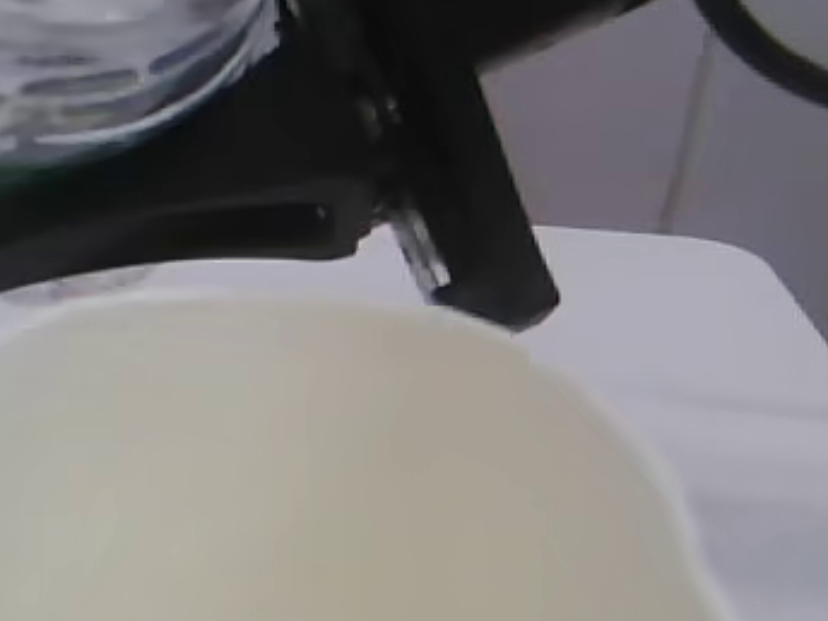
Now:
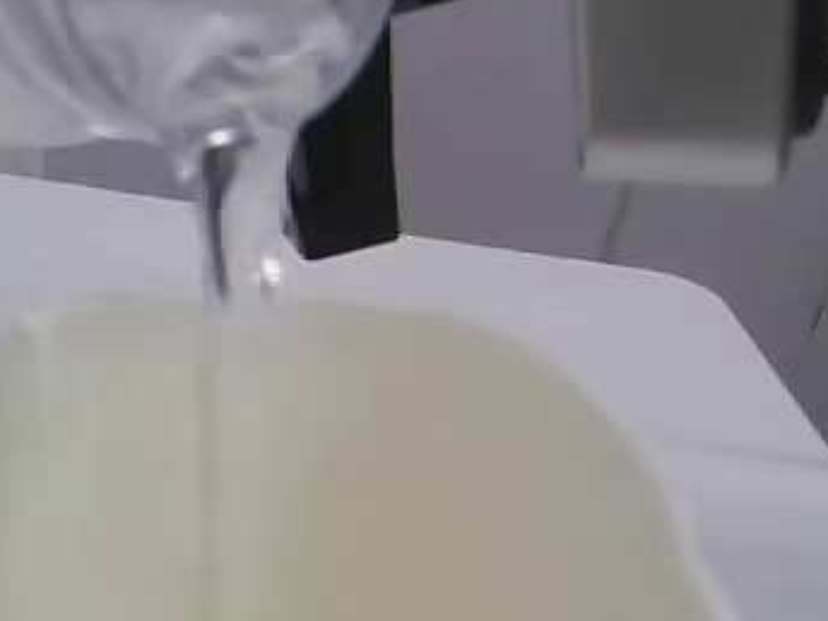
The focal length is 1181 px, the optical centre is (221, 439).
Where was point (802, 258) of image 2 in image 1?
out of view
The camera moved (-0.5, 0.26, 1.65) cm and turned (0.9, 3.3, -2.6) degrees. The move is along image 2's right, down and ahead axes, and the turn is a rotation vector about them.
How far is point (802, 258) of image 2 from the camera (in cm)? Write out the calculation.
Same point in image 1: out of view, so can't triangulate
Estimated depth ≈ 136.4 cm
